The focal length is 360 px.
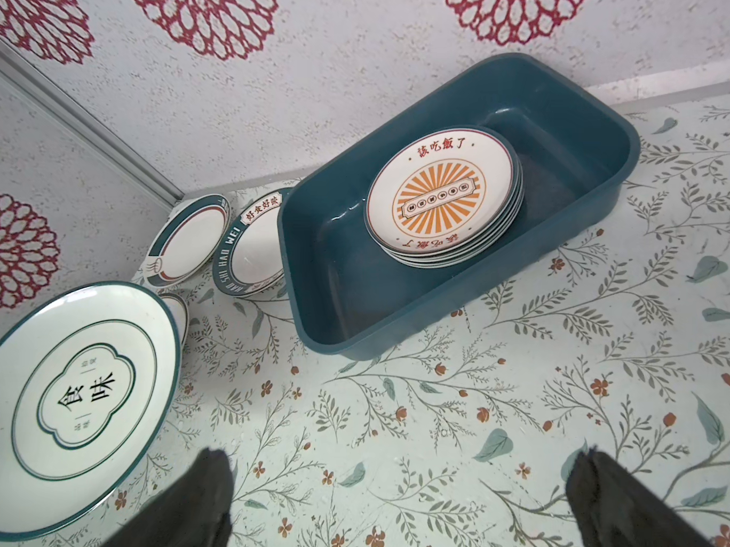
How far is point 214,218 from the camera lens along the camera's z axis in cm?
66.6

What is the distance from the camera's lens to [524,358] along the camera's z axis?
30.7 cm

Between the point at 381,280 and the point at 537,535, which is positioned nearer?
the point at 537,535

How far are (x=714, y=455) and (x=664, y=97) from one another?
358 millimetres

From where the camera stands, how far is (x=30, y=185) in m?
0.65

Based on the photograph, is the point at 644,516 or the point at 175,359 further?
the point at 175,359

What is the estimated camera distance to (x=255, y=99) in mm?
573

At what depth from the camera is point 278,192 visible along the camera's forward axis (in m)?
0.60

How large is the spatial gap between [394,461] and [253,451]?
162 millimetres

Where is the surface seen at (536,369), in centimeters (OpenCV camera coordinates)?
(15.1, 7.9, 29.8)

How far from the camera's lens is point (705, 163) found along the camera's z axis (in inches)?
12.06

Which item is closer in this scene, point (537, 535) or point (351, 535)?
point (537, 535)

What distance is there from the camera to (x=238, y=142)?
65.8 cm

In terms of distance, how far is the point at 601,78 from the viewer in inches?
15.83

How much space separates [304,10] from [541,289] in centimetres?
41.2

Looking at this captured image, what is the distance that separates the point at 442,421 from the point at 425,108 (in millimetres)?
345

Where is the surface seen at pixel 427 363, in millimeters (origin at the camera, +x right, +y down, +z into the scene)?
(64, 83, 350)

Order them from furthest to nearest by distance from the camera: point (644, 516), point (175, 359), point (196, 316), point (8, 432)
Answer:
1. point (196, 316)
2. point (8, 432)
3. point (175, 359)
4. point (644, 516)

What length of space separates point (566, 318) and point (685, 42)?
0.33 metres

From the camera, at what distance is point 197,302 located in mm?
580

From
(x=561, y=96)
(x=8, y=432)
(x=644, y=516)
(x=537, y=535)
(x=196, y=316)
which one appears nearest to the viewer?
(x=644, y=516)

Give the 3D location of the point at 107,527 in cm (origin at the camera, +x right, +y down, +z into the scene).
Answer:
(-28.3, 26.5, 44.3)

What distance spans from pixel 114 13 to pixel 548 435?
27.23 inches
